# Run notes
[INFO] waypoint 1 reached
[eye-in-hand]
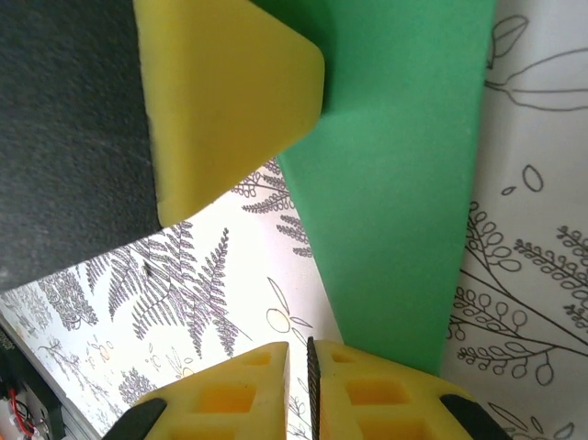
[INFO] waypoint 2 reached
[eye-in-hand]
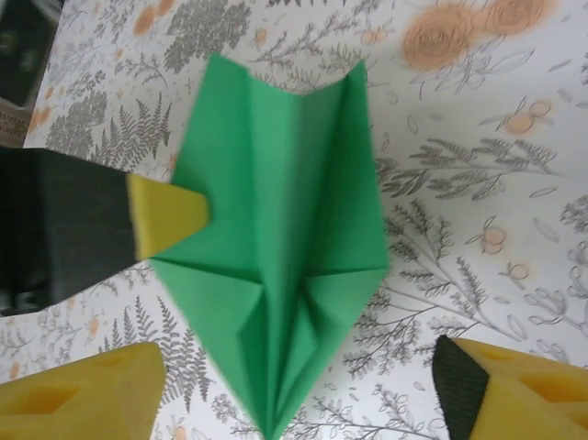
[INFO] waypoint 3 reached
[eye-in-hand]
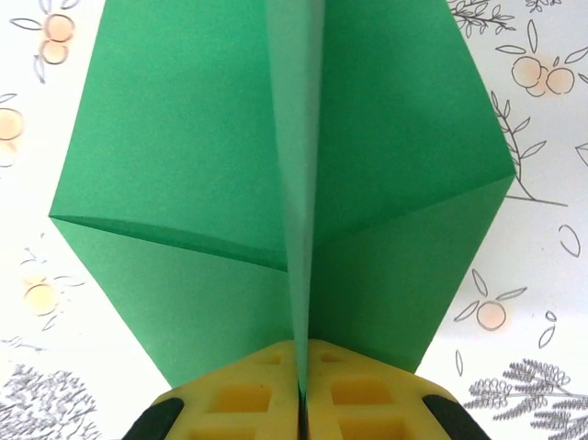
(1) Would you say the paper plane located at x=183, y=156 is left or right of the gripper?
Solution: left
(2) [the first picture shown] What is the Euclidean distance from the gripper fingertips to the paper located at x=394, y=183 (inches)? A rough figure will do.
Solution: 2
